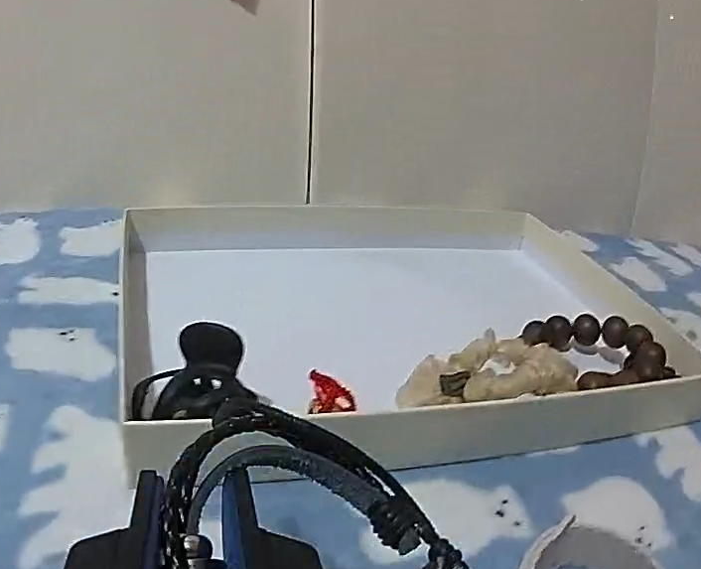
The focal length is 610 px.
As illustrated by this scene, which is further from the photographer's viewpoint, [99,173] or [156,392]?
[99,173]

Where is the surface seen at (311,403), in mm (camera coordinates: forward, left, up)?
(281, 18, -55)

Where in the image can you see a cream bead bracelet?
(477, 370)

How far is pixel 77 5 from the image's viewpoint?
428mm

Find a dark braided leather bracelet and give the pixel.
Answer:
(296, 476)

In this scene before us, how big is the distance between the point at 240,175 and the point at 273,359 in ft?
0.82

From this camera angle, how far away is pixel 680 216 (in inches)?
27.23

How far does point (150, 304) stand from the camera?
13.88 inches

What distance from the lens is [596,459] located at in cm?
27.9

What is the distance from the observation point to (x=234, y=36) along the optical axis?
18.74 inches

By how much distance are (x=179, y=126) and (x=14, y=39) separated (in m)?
0.16

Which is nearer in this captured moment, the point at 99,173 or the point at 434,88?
the point at 99,173

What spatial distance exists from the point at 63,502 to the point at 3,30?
1.334ft

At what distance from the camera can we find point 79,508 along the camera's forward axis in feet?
0.66

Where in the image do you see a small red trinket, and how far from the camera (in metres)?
(329, 394), 0.275 metres

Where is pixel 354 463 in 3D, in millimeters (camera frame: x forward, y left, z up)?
(129, -2, -38)

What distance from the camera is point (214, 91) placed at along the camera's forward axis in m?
0.49

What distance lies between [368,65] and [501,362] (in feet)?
1.04

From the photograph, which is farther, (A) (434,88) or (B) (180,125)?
(A) (434,88)

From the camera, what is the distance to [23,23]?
419 millimetres
